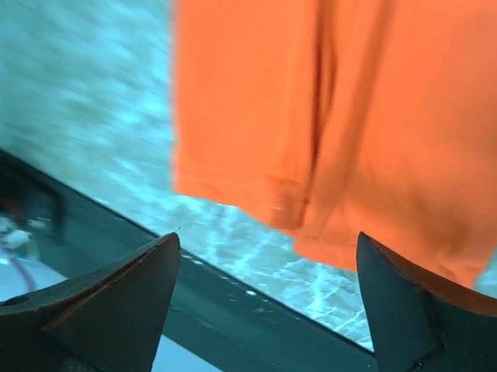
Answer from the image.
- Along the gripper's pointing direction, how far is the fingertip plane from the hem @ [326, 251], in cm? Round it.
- 3 cm.
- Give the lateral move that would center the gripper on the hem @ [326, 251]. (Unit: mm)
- Right by 35 mm.
